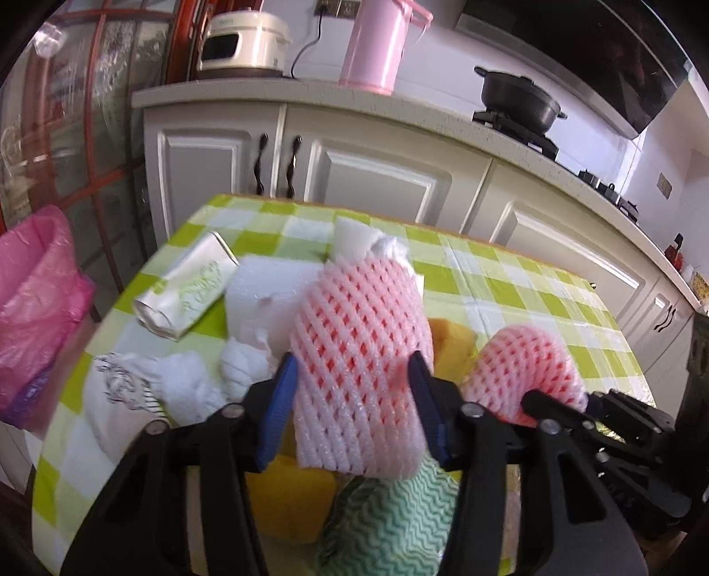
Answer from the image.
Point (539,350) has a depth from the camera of 5.6in.
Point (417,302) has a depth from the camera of 6.1in.
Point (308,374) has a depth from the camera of 4.6in.
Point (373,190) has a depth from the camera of 18.8in.
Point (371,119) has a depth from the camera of 15.3in.
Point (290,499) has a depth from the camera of 4.1in.
